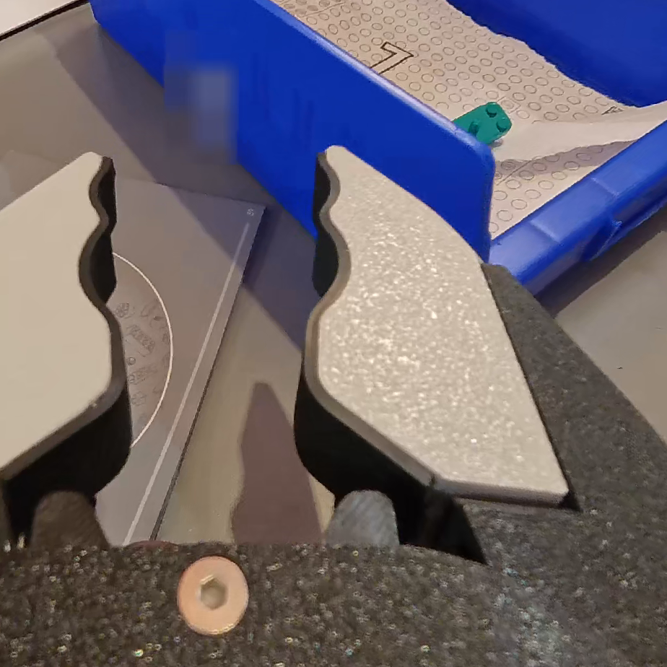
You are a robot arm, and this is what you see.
Input: How much farther than the surface at (181, 478) is the surface at (641, 318) from the camera (m)? Roughly is fine. Answer in JSON.
Output: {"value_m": 0.05}
Input: Which has the larger distance to the camera, the surface at (260, 103) or the surface at (391, 577)? Answer in JSON.
Output: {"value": "surface at (260, 103)"}
Input: Which is farther out, the surface at (421, 285) or the surface at (509, 12)? Answer in JSON.
Output: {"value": "surface at (509, 12)"}
